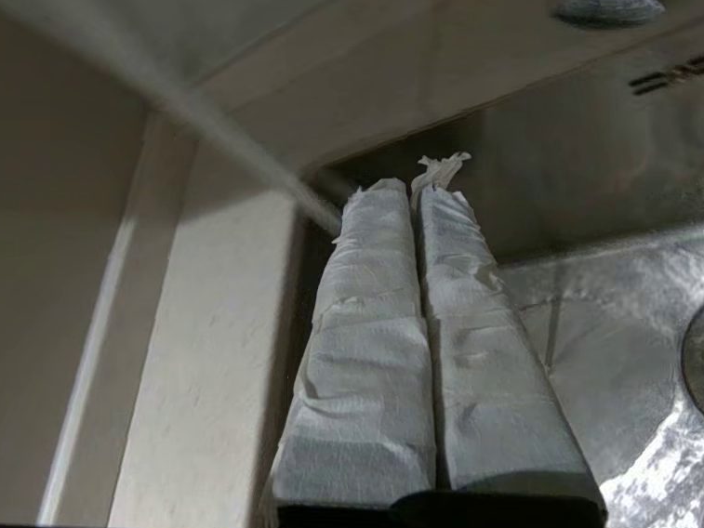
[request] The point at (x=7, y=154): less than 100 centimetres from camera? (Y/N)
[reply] Y.
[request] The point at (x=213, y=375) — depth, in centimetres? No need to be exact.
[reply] Looks like 41 centimetres.
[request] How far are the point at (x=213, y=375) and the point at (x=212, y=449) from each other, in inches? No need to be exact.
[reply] Around 2 inches.
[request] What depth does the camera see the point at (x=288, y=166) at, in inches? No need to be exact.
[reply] Depth: 17 inches.
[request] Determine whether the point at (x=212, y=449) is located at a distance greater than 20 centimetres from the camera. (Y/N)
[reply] Y.
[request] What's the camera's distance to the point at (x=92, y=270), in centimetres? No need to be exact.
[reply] About 49 centimetres.
